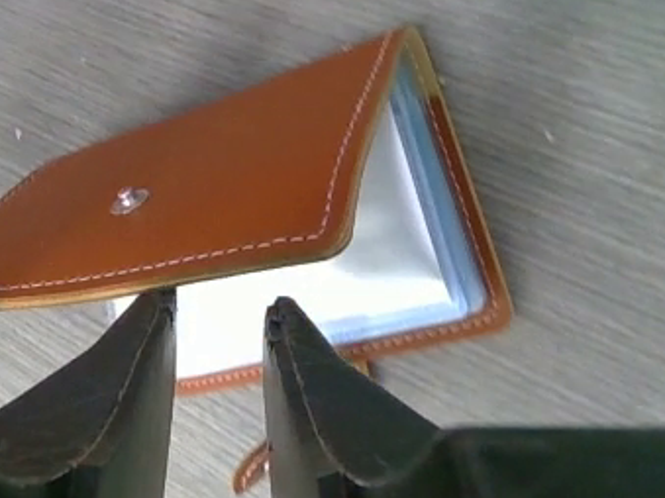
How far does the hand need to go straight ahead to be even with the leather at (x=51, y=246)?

16 mm more.

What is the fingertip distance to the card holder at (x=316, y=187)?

Roughly 35 mm.

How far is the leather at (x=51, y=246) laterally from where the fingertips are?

Close to 35 mm left.

